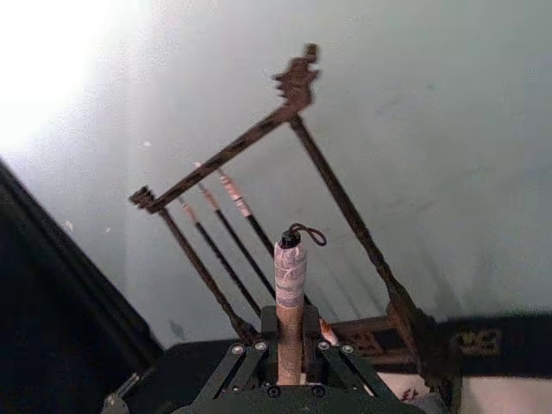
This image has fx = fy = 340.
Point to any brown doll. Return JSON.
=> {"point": null}
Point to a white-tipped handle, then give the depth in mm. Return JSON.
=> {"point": [291, 289], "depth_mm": 141}
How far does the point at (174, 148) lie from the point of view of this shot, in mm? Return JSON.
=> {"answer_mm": 575}
